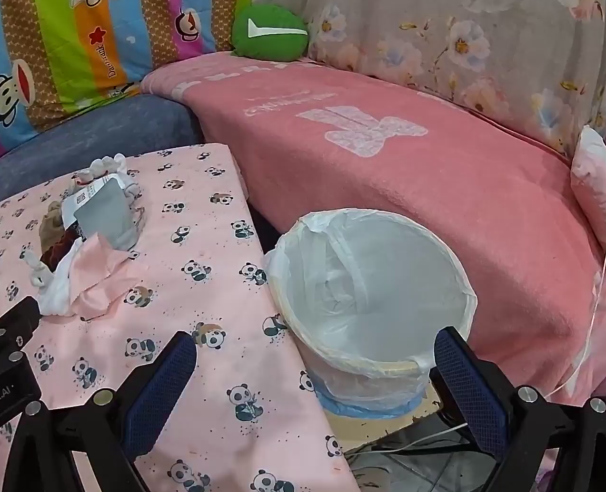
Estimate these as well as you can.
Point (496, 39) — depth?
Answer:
57.9cm
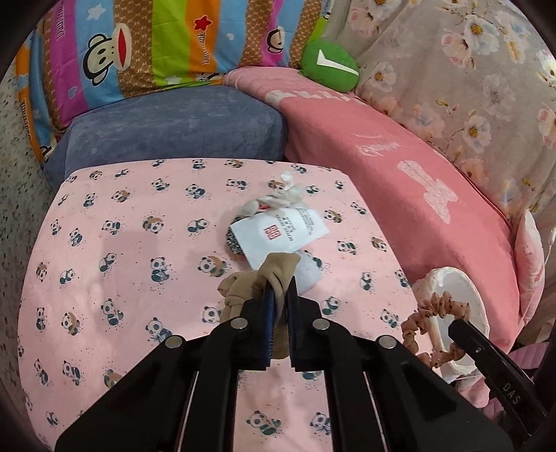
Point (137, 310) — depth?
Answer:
19.4cm
